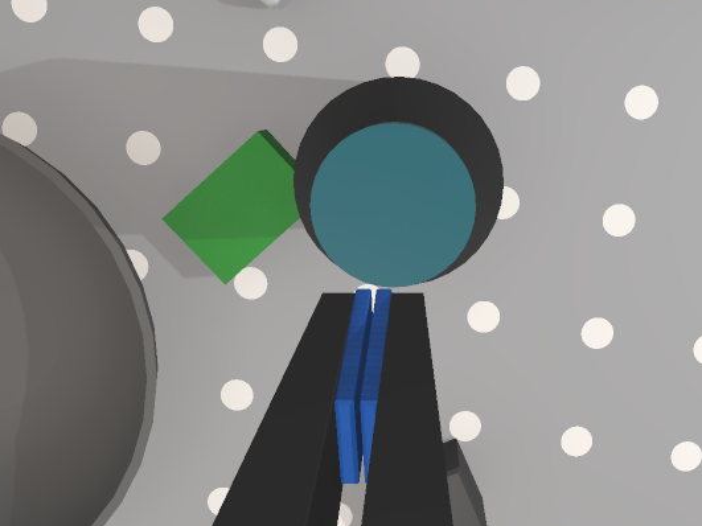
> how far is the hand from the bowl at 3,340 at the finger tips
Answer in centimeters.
22.2 cm.
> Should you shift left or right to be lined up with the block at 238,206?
Left.
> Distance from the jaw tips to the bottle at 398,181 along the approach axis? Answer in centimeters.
3.6 cm.
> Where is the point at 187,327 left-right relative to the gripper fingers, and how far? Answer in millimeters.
Left 83 mm.
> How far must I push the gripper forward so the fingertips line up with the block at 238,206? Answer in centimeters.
14.0 cm.
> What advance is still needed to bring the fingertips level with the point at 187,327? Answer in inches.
5.5 in.
